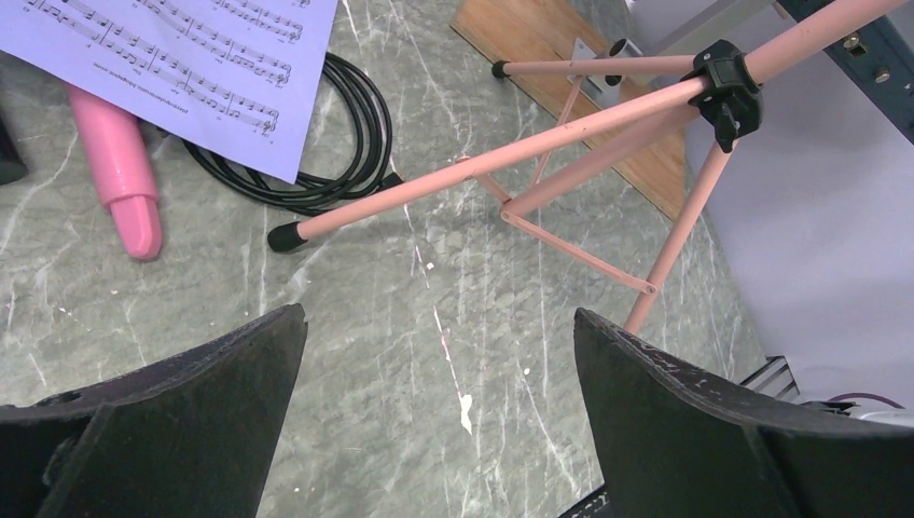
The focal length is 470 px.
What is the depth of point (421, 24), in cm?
52.1
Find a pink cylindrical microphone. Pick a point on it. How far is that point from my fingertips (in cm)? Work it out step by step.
Where the fingertips would meet: at (436, 316), depth ~ 14.9 cm
Pink cylindrical microphone: at (109, 130), depth ~ 28.5 cm
Forward = object depth - fingertip depth = 28.5 - 14.9 = 13.6 cm
Right of the fingertips ~ -20.9 cm
Down from the fingertips ~ -9.9 cm
Total distance = sqrt(forward**2 + right**2 + down**2) = sqrt(13.6**2 + (-20.9)**2 + (-9.9)**2) = 26.8 cm
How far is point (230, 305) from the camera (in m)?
0.324
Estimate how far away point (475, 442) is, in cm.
40.4
